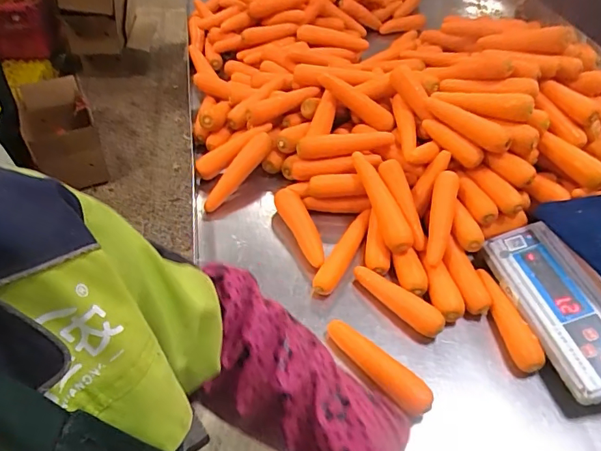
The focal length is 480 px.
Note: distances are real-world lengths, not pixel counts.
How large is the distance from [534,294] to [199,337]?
0.549 metres

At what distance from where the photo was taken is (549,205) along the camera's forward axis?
76.2 centimetres

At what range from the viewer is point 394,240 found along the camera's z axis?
75.1cm

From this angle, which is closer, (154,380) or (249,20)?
(154,380)

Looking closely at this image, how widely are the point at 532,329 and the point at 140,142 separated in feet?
6.485

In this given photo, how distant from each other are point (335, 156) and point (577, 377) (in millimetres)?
491

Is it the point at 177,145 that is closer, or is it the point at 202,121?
the point at 202,121

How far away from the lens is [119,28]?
231.5cm

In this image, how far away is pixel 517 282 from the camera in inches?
28.70

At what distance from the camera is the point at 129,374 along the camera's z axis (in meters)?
0.240

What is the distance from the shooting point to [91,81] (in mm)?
2449

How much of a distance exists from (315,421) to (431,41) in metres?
0.936

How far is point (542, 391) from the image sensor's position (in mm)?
659

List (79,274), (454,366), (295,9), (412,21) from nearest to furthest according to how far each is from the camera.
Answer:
(79,274) → (454,366) → (295,9) → (412,21)

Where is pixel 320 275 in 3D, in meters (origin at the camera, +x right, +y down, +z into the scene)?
(0.032, 0.080, 0.772)

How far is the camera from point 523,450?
608 millimetres

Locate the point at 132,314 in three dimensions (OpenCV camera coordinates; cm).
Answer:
(-8.5, 4.5, 24.4)

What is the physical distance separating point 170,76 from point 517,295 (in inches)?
97.32

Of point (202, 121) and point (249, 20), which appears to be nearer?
point (202, 121)

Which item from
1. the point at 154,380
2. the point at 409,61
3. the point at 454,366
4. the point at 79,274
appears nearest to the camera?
the point at 79,274

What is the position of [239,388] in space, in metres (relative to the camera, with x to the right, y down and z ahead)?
(-0.052, 0.139, 0.410)

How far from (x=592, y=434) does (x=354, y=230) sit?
433 mm

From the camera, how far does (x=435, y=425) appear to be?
623mm
